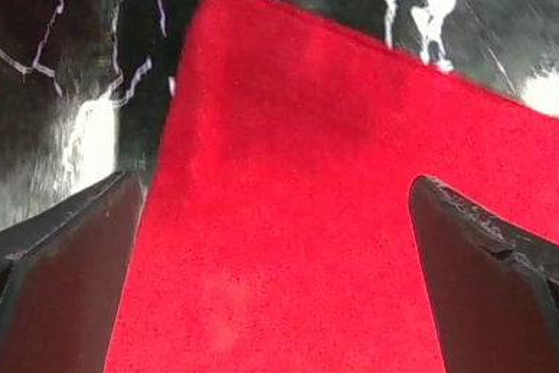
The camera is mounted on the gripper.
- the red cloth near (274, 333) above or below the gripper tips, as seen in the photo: Below.
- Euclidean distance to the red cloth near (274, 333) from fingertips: 62 mm.
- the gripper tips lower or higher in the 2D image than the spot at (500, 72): Lower.
